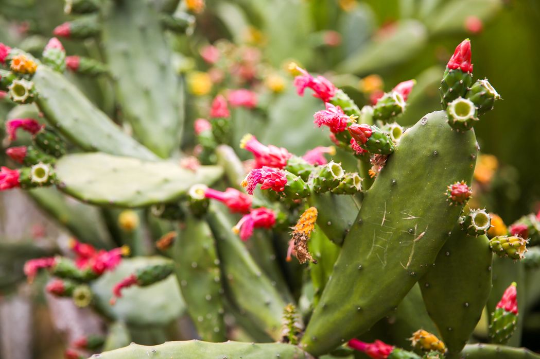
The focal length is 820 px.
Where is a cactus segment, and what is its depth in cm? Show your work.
Position in the image: (122, 182)
Edges: (57, 176), (218, 178)
Span in the image = √((218 - 57)² + (178 - 176)²) = 161 px
True span ≈ 14.1 cm
Depth = focal length × true span / span in the image = 820 × 14.1 / 161 = 71.8 cm
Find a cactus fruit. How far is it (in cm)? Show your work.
Position in the image: (456, 74)
Edges: (445, 109), (468, 39)
Span in the image = √((468 - 445)² + (109 - 39)²) = 74 px
True span ≈ 5.0 cm
Depth = focal length × true span / span in the image = 820 × 5.0 / 74 = 55.4 cm
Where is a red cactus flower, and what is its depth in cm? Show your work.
Position in the image: (265, 153)
Edges: (240, 141), (286, 163)
Span in the image = √((286 - 240)² + (163 - 141)²) = 51 px
True span ≈ 4.0 cm
Depth = focal length × true span / span in the image = 820 × 4.0 / 51 = 64.3 cm
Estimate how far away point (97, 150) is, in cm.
74.5
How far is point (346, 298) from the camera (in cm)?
60.3
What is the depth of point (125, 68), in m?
0.822
